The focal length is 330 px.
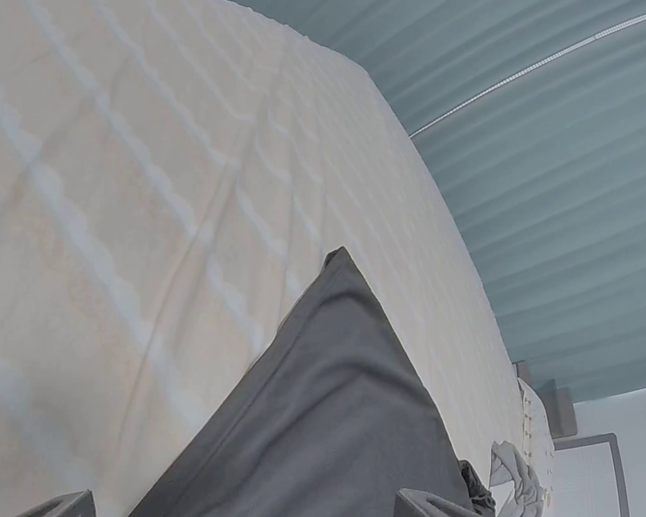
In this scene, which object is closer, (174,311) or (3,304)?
(3,304)

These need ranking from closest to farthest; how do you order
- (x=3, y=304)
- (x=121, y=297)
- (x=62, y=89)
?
(x=3, y=304) < (x=121, y=297) < (x=62, y=89)

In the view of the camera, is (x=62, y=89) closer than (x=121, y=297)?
No

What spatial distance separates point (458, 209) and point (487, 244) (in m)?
0.212

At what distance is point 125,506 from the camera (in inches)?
4.13

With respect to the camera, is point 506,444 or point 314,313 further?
point 506,444

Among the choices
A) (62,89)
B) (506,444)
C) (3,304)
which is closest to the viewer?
(3,304)

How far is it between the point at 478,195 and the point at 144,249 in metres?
1.586

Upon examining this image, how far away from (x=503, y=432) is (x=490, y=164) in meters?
1.097

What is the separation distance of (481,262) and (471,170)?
1.418 feet

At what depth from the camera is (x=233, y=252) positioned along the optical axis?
240mm

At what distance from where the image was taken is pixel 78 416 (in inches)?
4.29

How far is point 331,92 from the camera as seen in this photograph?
672mm

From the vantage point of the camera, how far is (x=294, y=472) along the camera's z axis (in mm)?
191

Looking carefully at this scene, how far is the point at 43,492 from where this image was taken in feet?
0.261

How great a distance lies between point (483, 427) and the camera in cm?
65.5

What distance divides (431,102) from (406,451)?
1475 mm

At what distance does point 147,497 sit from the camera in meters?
0.115

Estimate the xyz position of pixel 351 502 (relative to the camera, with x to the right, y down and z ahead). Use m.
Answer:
(0.034, 0.197, 0.224)

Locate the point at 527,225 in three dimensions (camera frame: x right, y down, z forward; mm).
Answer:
(944, -187, 1462)

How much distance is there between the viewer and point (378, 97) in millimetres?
1118

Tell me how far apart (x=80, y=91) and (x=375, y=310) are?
337mm

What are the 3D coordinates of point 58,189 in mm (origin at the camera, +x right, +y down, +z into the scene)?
(-145, -48, 149)
